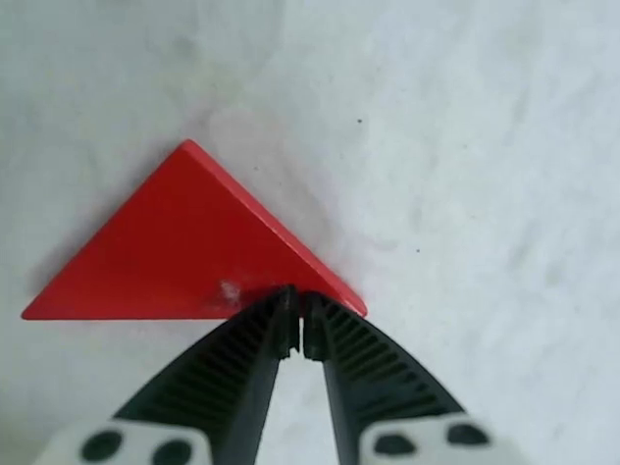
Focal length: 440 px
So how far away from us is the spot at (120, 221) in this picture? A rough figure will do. Somewhere near 12 cm.
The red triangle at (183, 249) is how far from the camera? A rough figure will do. 12 cm or so.
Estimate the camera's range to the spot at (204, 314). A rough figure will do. It's 13 cm away.
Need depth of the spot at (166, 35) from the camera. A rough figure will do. Maybe 11 cm.
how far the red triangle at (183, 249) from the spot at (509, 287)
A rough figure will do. Somewhere around 10 cm.
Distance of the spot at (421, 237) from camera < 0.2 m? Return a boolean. True
